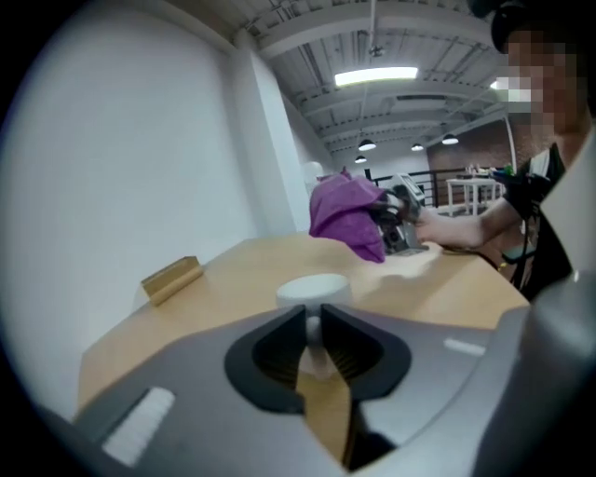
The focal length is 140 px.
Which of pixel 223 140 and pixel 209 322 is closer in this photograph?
pixel 209 322

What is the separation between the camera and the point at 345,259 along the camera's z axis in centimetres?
35.8

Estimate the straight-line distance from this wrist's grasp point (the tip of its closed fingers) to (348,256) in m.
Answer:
0.278

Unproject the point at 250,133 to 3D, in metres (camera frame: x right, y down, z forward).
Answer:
(-0.391, -0.752, 0.850)

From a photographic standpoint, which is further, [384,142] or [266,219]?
[384,142]

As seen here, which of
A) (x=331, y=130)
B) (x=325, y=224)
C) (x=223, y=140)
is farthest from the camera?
(x=331, y=130)

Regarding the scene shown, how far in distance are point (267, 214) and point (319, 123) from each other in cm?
356.7

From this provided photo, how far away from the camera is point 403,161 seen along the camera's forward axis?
3778mm

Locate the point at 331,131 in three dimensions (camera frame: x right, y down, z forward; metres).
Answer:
(0.754, -3.023, 3.452)

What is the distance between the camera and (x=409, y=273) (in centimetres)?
23.3

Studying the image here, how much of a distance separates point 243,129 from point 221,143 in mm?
279

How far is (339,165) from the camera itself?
442.9 centimetres

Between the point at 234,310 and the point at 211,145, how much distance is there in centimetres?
87.5

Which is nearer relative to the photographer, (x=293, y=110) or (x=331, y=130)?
(x=293, y=110)

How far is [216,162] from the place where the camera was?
678mm

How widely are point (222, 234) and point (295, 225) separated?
0.510 m

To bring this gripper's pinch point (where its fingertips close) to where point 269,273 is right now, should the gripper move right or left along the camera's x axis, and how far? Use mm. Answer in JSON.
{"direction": "left", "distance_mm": 105}

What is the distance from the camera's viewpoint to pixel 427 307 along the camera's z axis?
0.504 ft

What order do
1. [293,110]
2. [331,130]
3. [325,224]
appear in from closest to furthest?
[325,224] < [293,110] < [331,130]

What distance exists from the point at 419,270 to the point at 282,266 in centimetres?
33.7

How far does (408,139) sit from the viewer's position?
3.425m

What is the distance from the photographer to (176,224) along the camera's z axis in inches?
18.66

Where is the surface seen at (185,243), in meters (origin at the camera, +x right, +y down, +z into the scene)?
(-0.520, 0.030, 0.507)

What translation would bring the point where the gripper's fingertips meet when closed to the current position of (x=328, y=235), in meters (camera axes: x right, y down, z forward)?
(0.024, -0.056, 0.081)

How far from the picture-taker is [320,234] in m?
0.197

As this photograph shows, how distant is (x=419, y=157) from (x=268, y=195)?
210.12 inches

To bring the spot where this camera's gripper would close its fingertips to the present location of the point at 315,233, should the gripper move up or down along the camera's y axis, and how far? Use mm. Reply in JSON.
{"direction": "up", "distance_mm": 58}
